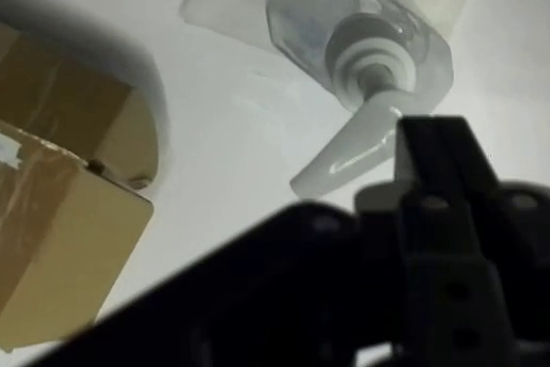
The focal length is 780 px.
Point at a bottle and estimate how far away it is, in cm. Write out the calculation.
Position in the image: (350, 29)
Edges: (298, 66), (447, 44)
Size in pixels = √((447 - 298)² + (66 - 44)²) = 151 px
Actual size ≈ 5.2 cm
Distance = focal length × actual size / size in pixels = 780 × 5.2 / 151 = 26.9 cm
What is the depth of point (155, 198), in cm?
41.0
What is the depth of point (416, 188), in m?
0.136
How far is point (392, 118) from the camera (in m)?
0.205
